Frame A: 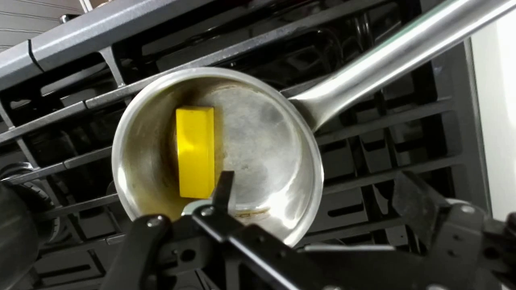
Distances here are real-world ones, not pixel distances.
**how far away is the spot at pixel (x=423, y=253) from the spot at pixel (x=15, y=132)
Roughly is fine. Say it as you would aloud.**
Four hundred seventy-seven millimetres.

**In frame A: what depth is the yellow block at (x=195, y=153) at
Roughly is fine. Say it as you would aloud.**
Two hundred sixty-two millimetres.

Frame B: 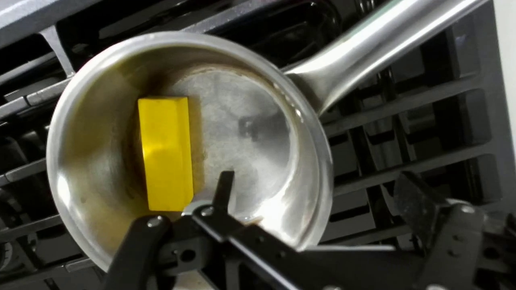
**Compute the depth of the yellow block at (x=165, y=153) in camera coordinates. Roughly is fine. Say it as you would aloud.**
Two hundred seven millimetres.

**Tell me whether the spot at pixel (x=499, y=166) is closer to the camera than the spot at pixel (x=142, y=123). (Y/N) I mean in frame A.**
N.

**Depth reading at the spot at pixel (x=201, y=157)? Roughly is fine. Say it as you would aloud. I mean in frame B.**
Two hundred thirty-eight millimetres.

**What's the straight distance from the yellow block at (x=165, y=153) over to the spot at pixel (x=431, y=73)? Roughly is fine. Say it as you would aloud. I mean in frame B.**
Two hundred eighteen millimetres.

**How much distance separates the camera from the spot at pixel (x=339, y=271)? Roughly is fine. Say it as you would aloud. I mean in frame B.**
Eighty-five millimetres.

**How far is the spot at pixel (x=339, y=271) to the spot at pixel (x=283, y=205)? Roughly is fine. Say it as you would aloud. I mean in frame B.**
One hundred thirty-eight millimetres.

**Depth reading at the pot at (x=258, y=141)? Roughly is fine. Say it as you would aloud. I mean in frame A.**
Two hundred eighty-two millimetres.

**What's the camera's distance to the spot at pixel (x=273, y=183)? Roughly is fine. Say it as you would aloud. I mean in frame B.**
Two hundred thirty-eight millimetres.

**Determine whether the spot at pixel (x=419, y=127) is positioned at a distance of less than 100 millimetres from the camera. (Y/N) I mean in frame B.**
N.

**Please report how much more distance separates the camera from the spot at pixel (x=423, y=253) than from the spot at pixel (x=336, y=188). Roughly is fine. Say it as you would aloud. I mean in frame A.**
Fifty-five millimetres.

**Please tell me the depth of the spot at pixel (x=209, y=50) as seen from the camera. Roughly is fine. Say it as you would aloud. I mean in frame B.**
One hundred forty-four millimetres.

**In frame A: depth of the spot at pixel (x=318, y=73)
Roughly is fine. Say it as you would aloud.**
Three hundred three millimetres.

